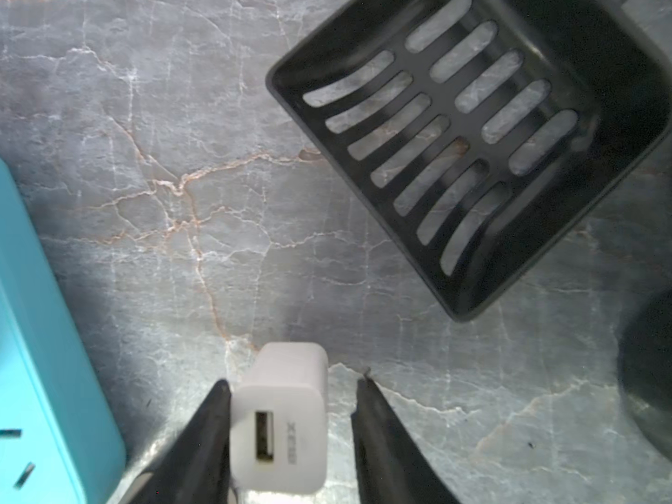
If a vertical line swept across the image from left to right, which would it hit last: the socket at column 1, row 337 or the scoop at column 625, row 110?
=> the scoop
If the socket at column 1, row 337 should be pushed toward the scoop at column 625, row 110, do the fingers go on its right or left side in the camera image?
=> left
